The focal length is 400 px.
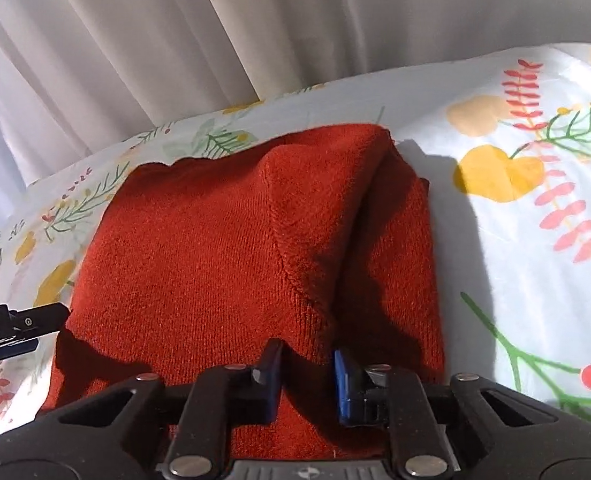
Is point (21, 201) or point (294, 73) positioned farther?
point (21, 201)

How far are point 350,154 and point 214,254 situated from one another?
0.298 ft

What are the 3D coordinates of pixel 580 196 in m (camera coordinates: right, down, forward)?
(0.166, -0.028, 0.190)

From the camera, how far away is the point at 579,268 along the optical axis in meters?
0.164

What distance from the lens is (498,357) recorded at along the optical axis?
0.155 metres

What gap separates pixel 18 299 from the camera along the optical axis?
0.405m

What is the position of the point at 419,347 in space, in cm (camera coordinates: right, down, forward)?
(4.8, 4.1, 14.5)

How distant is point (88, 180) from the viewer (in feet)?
1.684

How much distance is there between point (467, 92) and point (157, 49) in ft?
1.224

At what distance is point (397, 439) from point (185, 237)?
18.4 centimetres

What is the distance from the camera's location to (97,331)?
20.4 cm

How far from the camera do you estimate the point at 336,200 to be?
0.618ft

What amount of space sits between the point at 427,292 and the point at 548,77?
0.255m

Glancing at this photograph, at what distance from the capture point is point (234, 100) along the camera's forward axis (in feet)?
1.652

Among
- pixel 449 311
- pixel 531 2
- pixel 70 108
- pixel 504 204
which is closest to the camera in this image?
pixel 449 311

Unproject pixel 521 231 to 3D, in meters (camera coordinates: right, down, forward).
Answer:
(0.124, -0.006, 0.195)

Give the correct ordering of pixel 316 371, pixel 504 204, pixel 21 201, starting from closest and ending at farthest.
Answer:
pixel 316 371 → pixel 504 204 → pixel 21 201

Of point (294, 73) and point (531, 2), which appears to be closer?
point (531, 2)

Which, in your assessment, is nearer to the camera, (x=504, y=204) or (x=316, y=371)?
(x=316, y=371)

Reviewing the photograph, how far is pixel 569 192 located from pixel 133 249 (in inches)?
10.60

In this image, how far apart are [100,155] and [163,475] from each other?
0.615 metres

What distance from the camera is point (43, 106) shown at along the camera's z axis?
1.776 ft

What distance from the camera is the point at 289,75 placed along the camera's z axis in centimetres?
45.0
